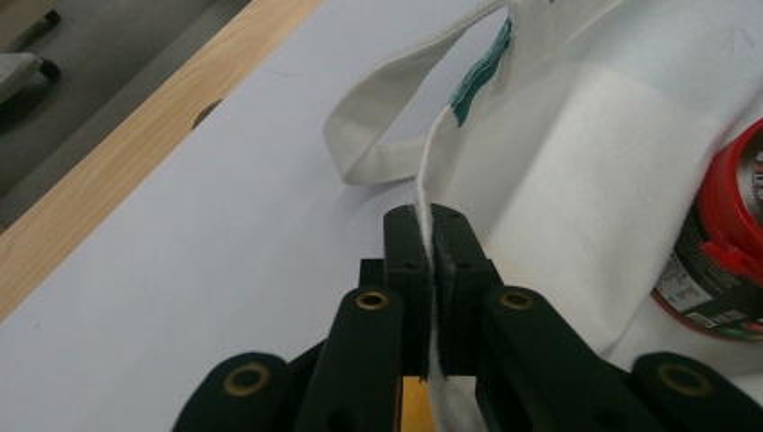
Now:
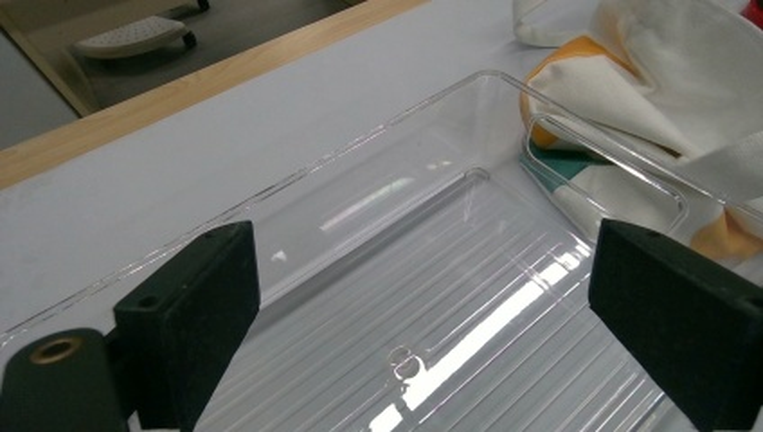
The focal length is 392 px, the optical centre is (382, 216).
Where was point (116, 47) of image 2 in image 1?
out of view
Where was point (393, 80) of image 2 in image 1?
[187, 311]
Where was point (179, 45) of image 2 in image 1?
[39, 81]
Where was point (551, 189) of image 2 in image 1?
out of view
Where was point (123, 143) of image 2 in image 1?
out of view
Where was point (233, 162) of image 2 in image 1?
out of view
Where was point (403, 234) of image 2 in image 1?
out of view
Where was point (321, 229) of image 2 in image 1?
out of view
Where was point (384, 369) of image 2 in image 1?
out of view
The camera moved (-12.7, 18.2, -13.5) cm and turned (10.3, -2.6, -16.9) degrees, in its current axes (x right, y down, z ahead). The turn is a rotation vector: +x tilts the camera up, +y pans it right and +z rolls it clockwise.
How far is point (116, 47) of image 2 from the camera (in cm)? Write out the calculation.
Same point in image 1: out of view, so can't triangulate
Depth by eye ≈ 148.9 cm
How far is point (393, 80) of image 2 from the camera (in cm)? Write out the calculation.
Same point in image 1: (187, 311)
Lens distortion: small
With the camera's turn undone = (187, 311) rotated by (-10.3, 2.6, 16.9) degrees = (170, 324)
Parallax in y = 324 - 80 = 244 px
Pixels from centre = 324 - 216 = 108 px
Depth = (focal length × move down - pixels from centre × move ahead) / parallax = (392 × 18.2 - 108 × (-13.5)) / 244 = (7134.4 - (-1458)) / 244 = 8592.4 / 244 = 35.2 cm
